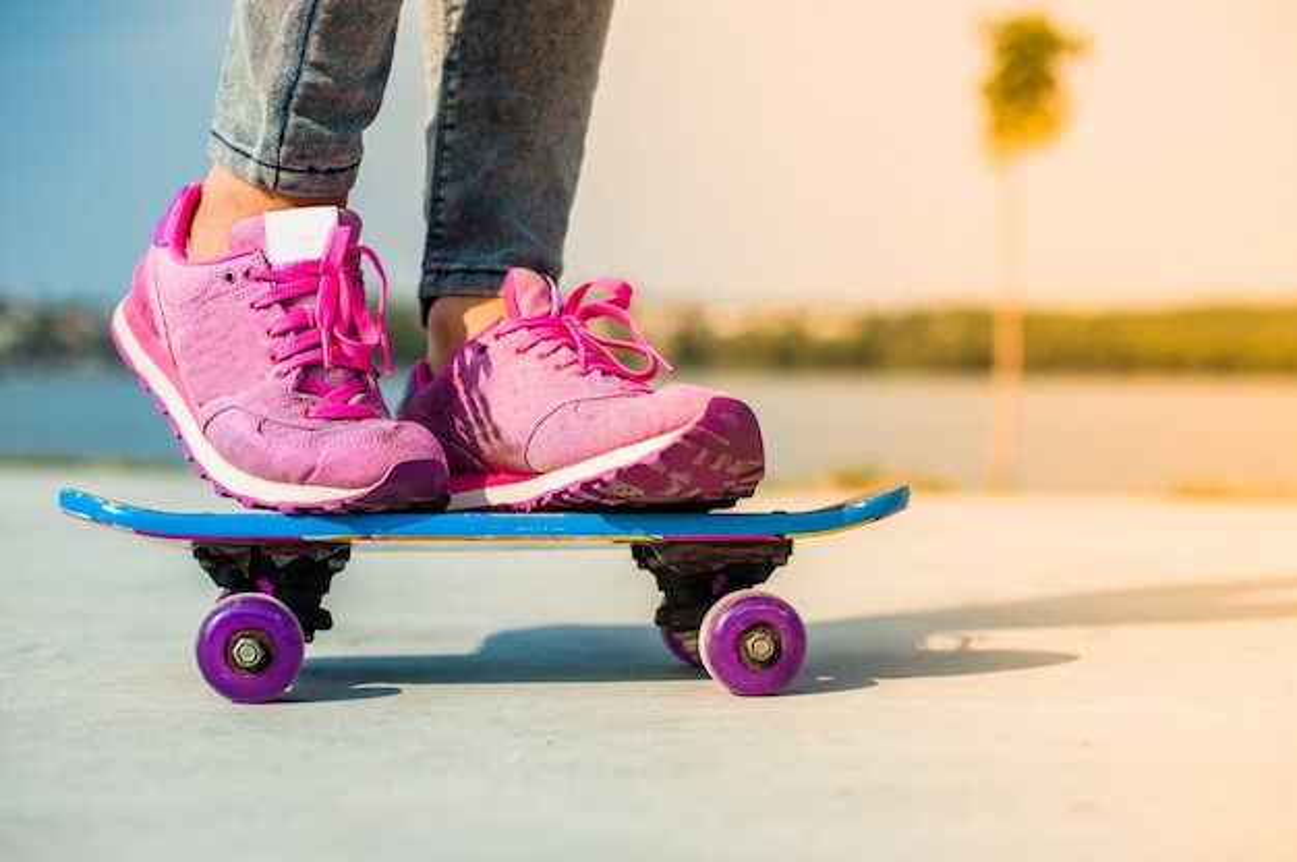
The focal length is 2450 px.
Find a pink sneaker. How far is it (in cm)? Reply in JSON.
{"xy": [581, 415], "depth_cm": 133.3}
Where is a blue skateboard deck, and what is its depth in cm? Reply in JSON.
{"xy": [475, 523], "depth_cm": 130.2}
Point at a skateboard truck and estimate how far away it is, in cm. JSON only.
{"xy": [278, 577], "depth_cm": 134.3}
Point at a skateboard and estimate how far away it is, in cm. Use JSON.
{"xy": [655, 541], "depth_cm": 133.1}
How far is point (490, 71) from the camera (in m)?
1.453
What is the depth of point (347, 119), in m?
1.324
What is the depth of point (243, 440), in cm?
130.7
